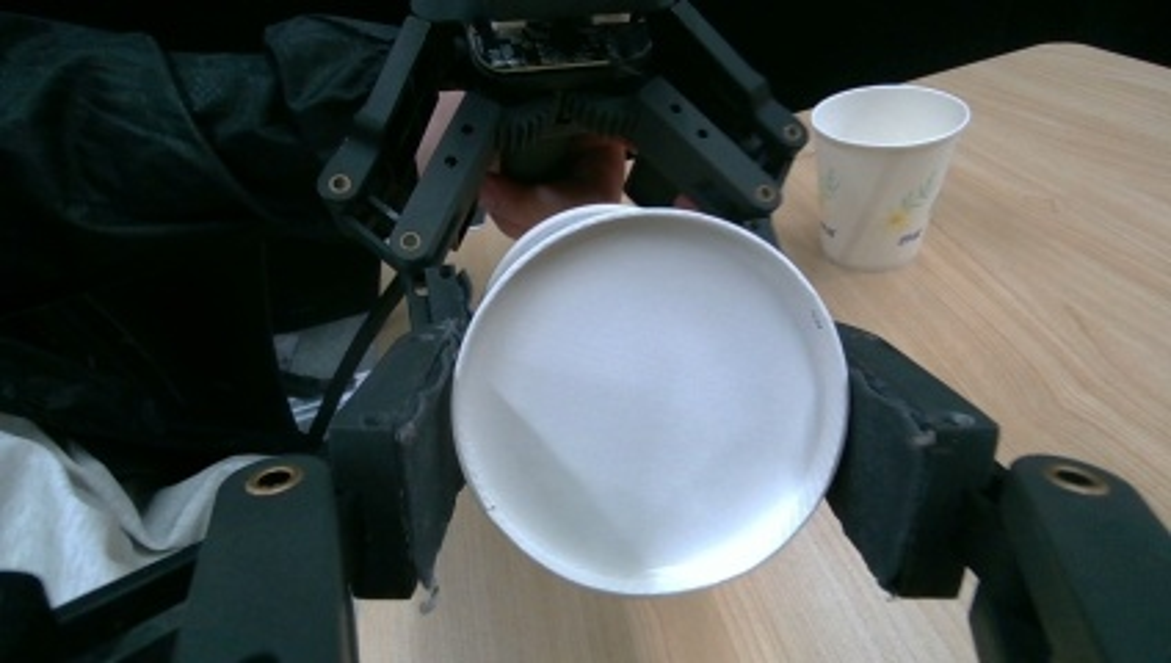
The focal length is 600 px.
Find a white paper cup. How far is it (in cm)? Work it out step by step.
Location: (647, 393)
Edge pixels: (454, 401), (846, 401)
Apparent size = 846 - 454 = 392 px
True size ≈ 5.4 cm
Distance from the camera = focal length × true size / apparent size = 600 × 5.4 / 392 = 8.3 cm
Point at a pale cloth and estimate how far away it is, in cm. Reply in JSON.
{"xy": [78, 537], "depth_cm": 22.0}
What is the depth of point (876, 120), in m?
0.332
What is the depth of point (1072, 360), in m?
0.265
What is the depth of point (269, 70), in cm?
25.7
